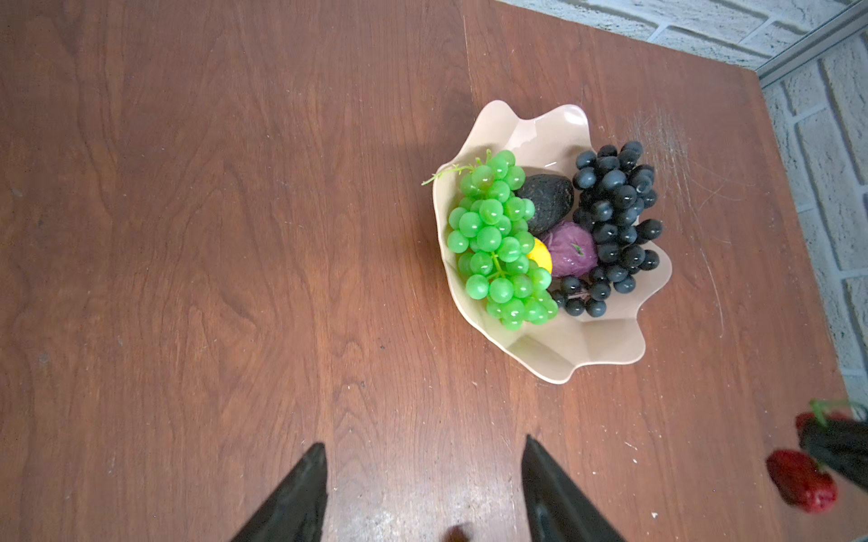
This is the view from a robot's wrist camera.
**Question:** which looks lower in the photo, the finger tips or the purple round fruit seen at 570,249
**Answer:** The finger tips.

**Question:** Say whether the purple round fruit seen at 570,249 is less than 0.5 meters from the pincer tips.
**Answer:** Yep.

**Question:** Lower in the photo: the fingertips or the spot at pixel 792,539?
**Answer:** The spot at pixel 792,539.

